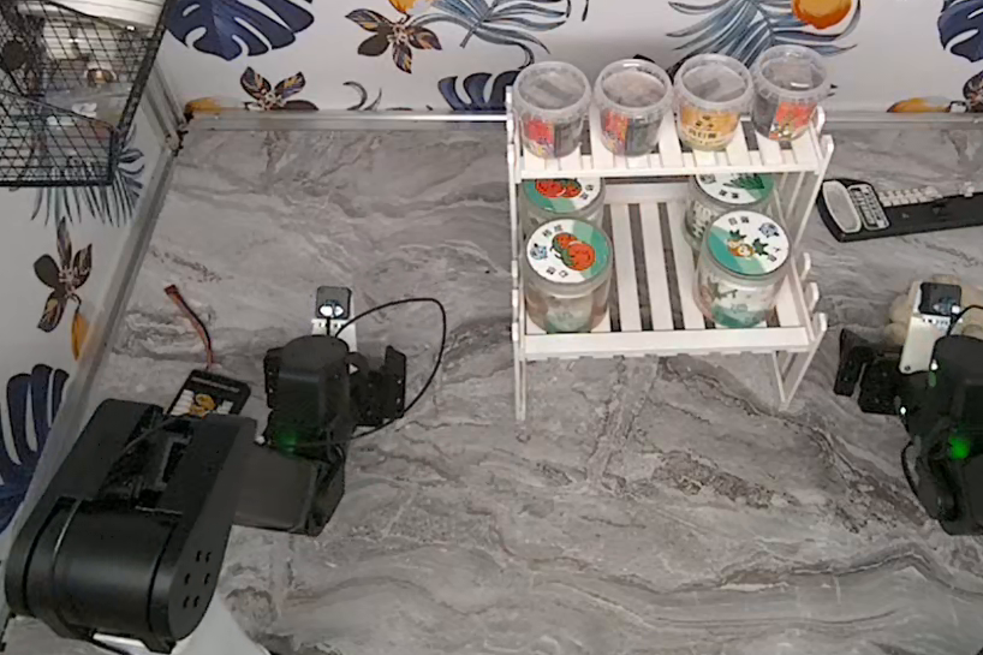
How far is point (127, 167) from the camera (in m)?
1.177
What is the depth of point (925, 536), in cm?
88.3
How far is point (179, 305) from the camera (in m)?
1.049
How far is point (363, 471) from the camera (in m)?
0.926
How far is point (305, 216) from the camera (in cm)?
113.8
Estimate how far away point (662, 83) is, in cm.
80.0
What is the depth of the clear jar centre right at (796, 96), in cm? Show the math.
True size ≈ 9.5 cm
Endpoints: (796, 43), (796, 148)
Apparent size = 148 - 43 = 105 px
Focal length ≈ 900 px
Depth = focal length · true size / apparent size = 900 · 9.5 / 105 = 81.4 cm
